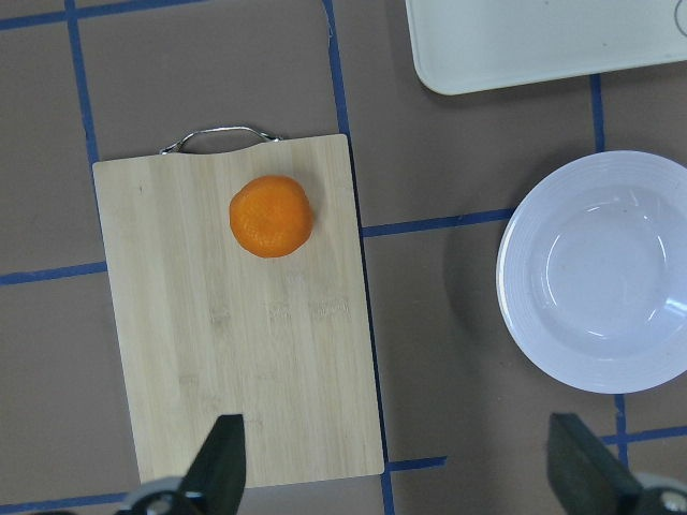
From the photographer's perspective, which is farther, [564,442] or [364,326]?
[364,326]

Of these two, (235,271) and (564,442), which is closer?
(564,442)

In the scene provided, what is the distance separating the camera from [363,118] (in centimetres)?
47.3

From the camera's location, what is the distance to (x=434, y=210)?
1.582ft

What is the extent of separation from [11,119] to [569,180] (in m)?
0.530

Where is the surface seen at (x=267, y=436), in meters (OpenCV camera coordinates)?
(-0.081, 0.181, 0.500)

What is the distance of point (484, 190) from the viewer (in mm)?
480

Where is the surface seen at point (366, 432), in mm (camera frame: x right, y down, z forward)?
(18, 177, 499)

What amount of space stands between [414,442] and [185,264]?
0.955 ft

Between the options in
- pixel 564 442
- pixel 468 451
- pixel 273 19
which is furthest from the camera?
pixel 468 451

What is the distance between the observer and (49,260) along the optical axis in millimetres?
489

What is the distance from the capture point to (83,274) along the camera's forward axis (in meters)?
0.490

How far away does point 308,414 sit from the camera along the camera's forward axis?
1.633ft

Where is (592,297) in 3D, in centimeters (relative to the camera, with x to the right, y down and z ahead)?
(23.8, 4.0, 48.5)

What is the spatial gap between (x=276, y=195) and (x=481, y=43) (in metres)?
0.242

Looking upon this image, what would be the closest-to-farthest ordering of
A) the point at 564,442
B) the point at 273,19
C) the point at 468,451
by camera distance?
1. the point at 564,442
2. the point at 273,19
3. the point at 468,451

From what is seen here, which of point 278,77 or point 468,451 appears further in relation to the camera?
point 468,451

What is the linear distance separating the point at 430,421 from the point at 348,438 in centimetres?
8.5

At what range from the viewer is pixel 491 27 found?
1.517 feet

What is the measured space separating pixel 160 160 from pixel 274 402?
261mm

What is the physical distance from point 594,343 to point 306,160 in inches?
12.95

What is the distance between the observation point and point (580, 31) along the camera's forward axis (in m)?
0.463

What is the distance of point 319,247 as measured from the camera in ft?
1.579
